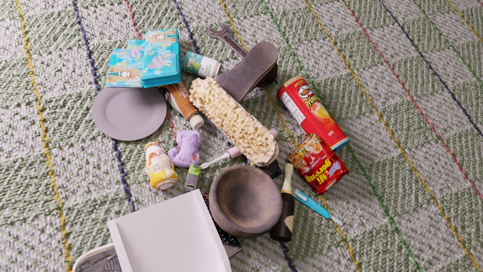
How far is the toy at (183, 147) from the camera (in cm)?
83.0
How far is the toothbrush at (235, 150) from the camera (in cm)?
85.8
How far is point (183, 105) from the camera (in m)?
0.85
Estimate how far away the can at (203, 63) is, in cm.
93.9
